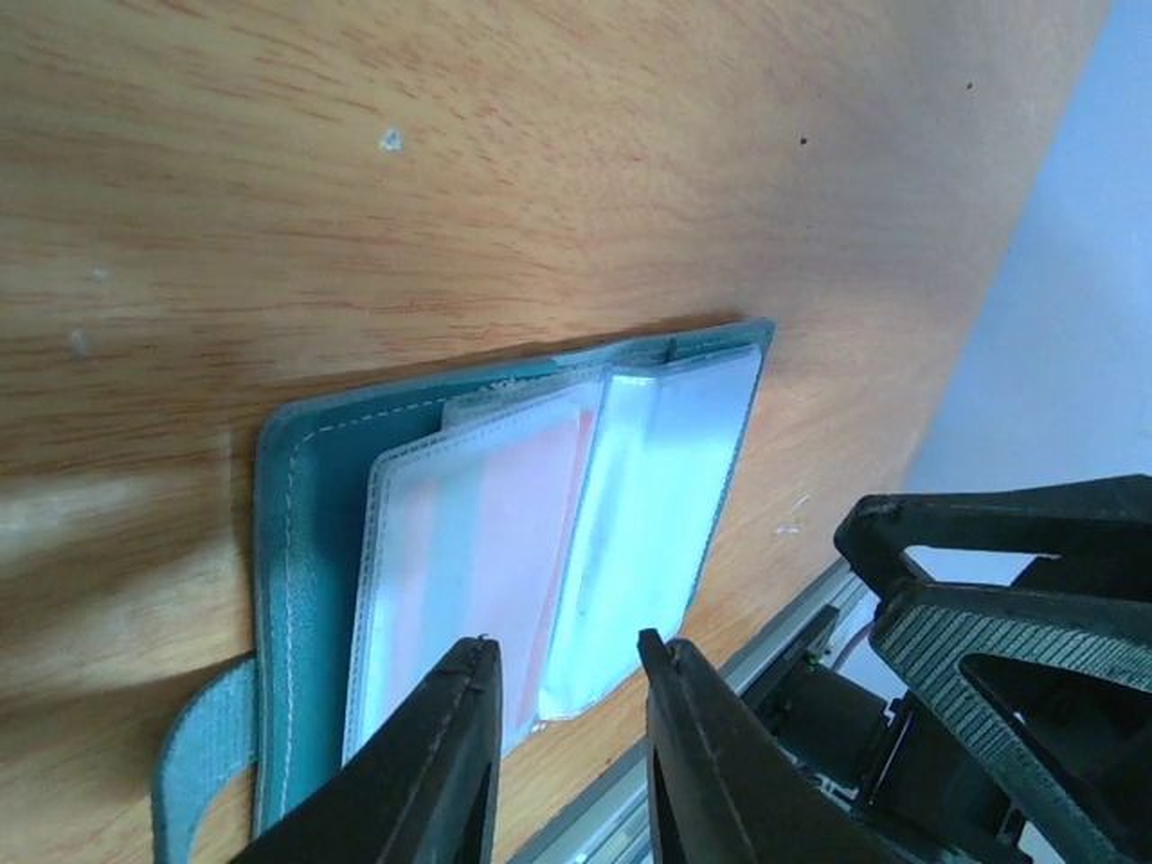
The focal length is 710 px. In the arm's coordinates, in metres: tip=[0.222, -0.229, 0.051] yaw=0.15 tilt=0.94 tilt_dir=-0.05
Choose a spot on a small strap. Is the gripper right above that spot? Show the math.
Small strap: pixel (209, 746)
Where the gripper would land: (413, 569)
Gap right in the picture ≈ -0.033 m
Gap up in the picture ≈ -0.014 m
Picture right, in the arm's axes = (cos(yaw), sin(yaw)) = (cos(0.15), sin(0.15)) = (0.989, 0.149)
Picture up, in the arm's axes = (-sin(yaw), cos(yaw)) = (-0.149, 0.989)
Move = gap right × picture right + gap up × picture up = -0.033 × (0.989, 0.149) + (-0.014) × (-0.149, 0.989) = (-0.031, -0.019) m
Target = tip + move = (0.222, -0.229) + (-0.031, -0.019) = (0.191, -0.248) m
Distance to move = √((-0.031)² + (-0.019)²) = 0.036 m
Lined up (within 0.02 m)? 0.036 ≥ 0.02, so no
